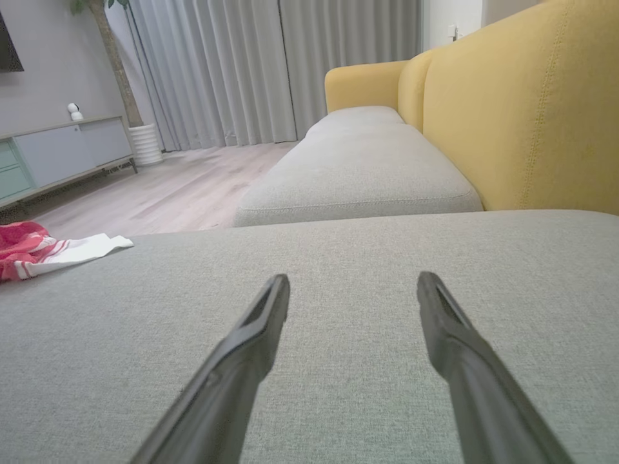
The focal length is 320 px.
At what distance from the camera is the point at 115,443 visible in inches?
7.81

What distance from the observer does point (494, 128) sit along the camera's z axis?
63.2cm

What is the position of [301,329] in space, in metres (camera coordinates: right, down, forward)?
(-0.007, 0.079, 0.256)

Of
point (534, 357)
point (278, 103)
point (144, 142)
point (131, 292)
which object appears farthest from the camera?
point (278, 103)

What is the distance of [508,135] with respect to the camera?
574 mm

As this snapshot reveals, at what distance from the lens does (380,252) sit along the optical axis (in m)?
0.350

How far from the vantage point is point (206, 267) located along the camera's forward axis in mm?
378

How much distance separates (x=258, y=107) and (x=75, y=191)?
199.0 cm

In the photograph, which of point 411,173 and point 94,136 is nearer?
point 411,173

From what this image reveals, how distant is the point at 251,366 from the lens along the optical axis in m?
0.079

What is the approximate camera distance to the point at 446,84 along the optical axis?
107.5cm

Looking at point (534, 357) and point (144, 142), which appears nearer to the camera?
point (534, 357)

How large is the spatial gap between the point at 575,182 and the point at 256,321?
0.645 meters

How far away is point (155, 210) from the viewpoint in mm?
1989

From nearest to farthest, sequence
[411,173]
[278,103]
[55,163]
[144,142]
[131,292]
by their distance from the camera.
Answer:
[131,292] < [411,173] < [55,163] < [144,142] < [278,103]

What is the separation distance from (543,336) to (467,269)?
98 mm

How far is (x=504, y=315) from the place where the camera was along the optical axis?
0.235 meters

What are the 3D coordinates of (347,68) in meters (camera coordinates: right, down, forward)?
(0.326, -1.384, 2.787)

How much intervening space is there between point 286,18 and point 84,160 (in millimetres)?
2336

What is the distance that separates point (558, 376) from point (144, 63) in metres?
4.510

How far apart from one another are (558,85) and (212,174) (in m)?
2.551

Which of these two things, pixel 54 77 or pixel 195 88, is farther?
pixel 195 88

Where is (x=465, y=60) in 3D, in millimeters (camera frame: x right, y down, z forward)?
(429, -476, 865)
